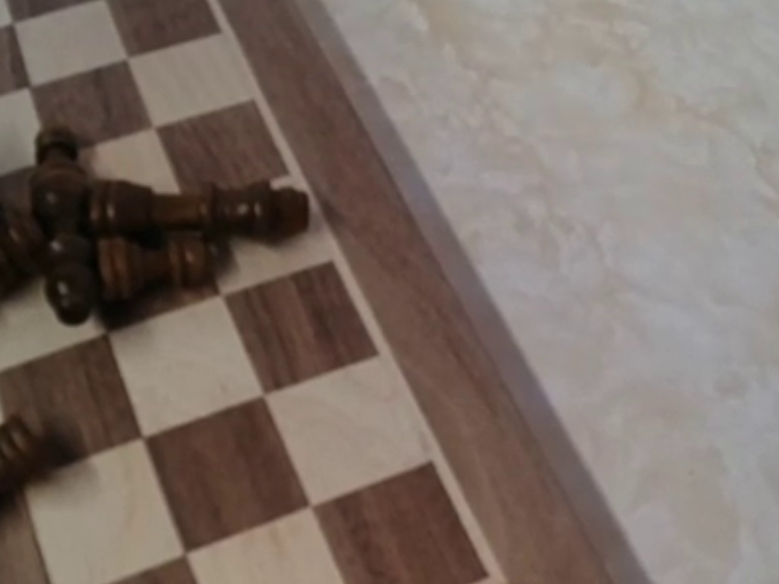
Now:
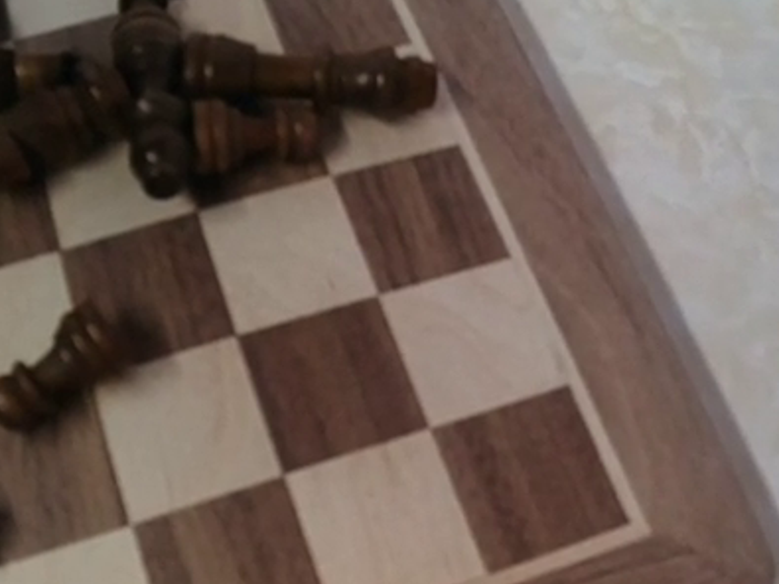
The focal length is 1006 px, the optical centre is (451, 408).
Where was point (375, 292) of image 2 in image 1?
[261, 393]
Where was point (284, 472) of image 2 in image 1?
[186, 551]
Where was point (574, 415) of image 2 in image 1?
[437, 486]
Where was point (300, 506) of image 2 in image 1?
[201, 579]
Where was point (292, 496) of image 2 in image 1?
[194, 571]
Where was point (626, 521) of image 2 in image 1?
[485, 575]
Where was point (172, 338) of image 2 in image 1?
[88, 443]
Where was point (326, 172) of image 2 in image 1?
[217, 292]
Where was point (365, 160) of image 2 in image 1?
[251, 280]
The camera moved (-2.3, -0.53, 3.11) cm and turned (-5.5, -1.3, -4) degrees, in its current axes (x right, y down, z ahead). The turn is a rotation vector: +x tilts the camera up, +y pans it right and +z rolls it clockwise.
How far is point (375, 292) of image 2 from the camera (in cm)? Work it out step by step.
Match in image 1: (261, 393)
Lens distortion: small
Corrected for the turn = (261, 393) rotated by (5.5, 1.3, 4) degrees = (288, 284)
Disparity in x = 288 - 375 = -87 px
Pixels from centre = 288 - 451 = -163 px
Depth = (focal length · move right - pixels from centre · move ahead) / disparity = (1006 · (-2.3) - (-163) · 3.11) / (-87) = (-2313.8 - (-506.93)) / (-87) = -1806.87 / (-87) = 20.8 cm
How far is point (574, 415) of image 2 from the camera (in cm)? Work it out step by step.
Match in image 1: (437, 486)
Lens distortion: small
Corrected for the turn = (437, 486) rotated by (5.5, 1.3, 4) degrees = (458, 389)
Disparity in x = 458 - 574 = -116 px
Pixels from centre = 458 - 451 = 7 px
Depth = (focal length · move right - pixels from centre · move ahead) / disparity = (1006 · (-2.3) - 7 · 3.11) / (-116) = (-2313.8 - 21.77) / (-116) = -2335.57 / (-116) = 20.1 cm
